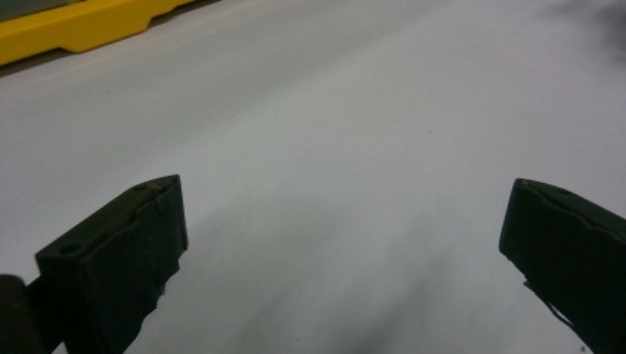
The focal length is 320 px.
what depth is point (96, 145) at
A) 324 millimeters B) 606 millimeters C) 1133 millimeters D) 173 millimeters
D
Compute the depth of point (473, 278) in camera coordinates.
A) 144 millimeters B) 86 millimeters
A
whats closer to the camera point (324, 337) or point (592, 319)
A) point (324, 337) B) point (592, 319)
B
How far is point (298, 49) from where the picture was taken?
A) 243 millimeters B) 168 millimeters
A
In the actual world, point (298, 49) is how far from point (191, 334)?
A) 89 millimeters B) 306 millimeters C) 134 millimeters D) 202 millimeters
D
How much distance lies between point (151, 177) and point (592, 319), point to point?
A) 278 millimeters B) 173 millimeters
B
In three-dimensional space, how far apart are point (473, 278) and point (324, 337)?
A) 73 millimeters B) 139 millimeters
A
Where along the depth axis is point (151, 177), counting from the camera?
A) 163 millimeters B) 279 millimeters
A
